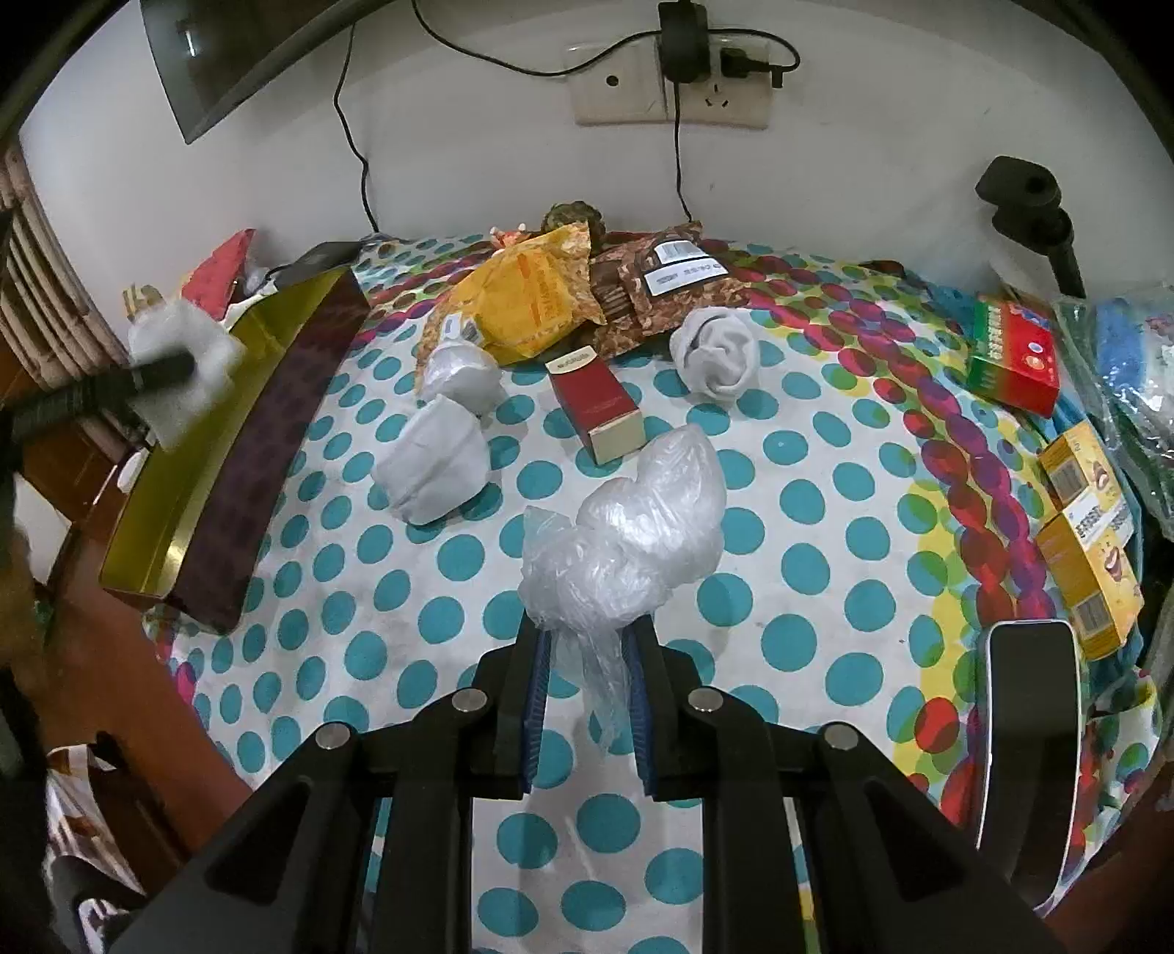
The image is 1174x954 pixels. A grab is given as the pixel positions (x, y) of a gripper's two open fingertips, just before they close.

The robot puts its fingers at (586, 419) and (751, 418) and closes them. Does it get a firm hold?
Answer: No

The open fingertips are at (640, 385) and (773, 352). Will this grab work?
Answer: Yes

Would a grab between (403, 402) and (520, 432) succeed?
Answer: Yes

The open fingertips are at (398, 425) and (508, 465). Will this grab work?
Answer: Yes

